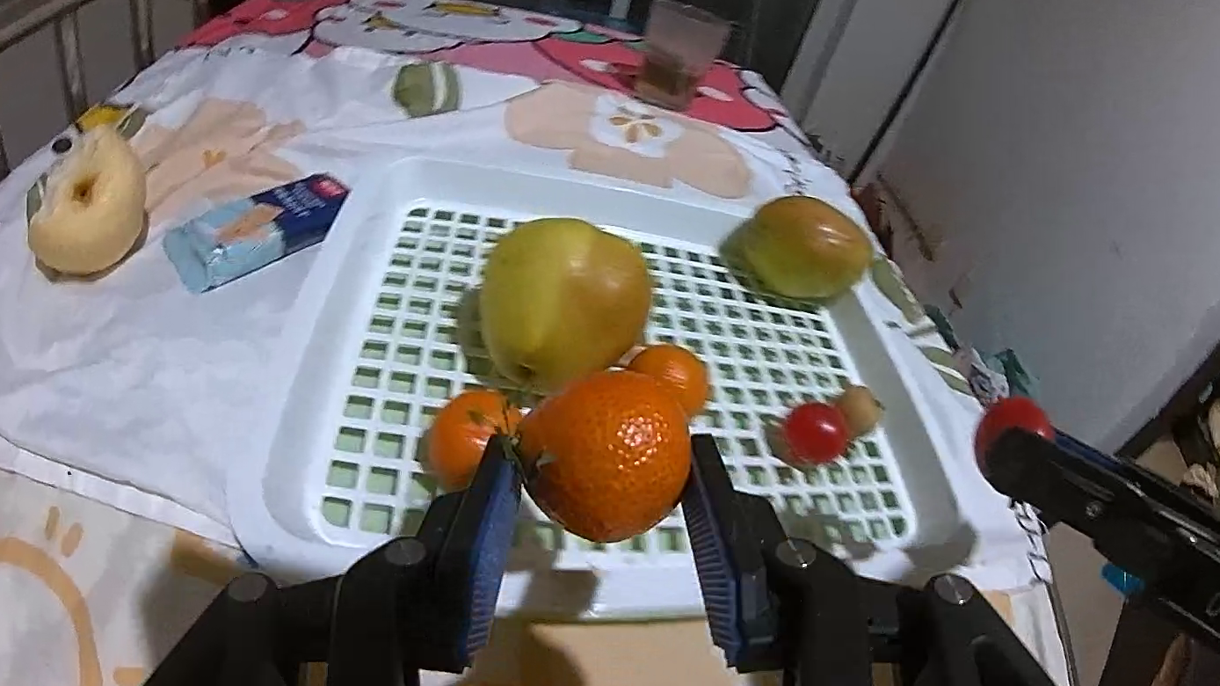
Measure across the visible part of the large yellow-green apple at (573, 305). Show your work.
Actual size ≈ 6.7 cm
Opposite edges: (480, 305), (649, 305)
Apparent size = 649 - 480 = 169 px
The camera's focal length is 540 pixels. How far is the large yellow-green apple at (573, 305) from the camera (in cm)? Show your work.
Depth = focal length × actual size / apparent size = 540 × 6.7 / 169 = 21.4 cm
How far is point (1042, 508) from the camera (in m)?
0.105
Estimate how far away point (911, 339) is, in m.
0.355
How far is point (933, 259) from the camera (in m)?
1.629
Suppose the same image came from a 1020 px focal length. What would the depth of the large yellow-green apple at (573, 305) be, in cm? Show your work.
Depth = focal length × actual size / apparent size = 1020 × 6.7 / 169 = 40.4 cm
